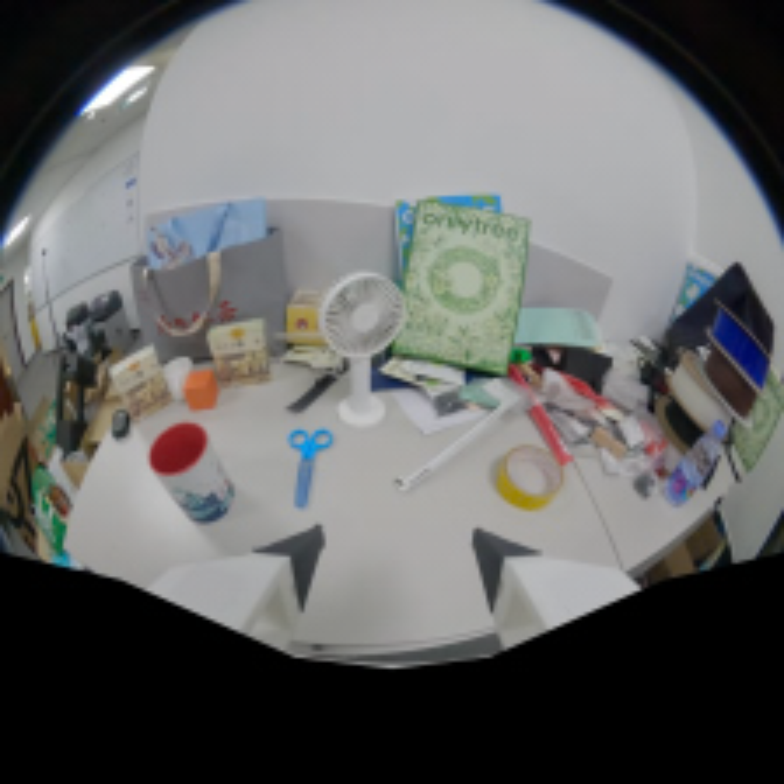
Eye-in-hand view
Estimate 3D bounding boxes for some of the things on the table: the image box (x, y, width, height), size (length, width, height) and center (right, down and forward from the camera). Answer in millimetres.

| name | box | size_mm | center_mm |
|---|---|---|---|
| red and white mug | [150, 424, 84, 98] | [96, 79, 92] | [-229, 95, 289] |
| white stick | [396, 396, 126, 98] | [230, 21, 33] | [100, 64, 401] |
| yellow tape roll | [497, 444, 67, 67] | [99, 84, 32] | [174, 107, 350] |

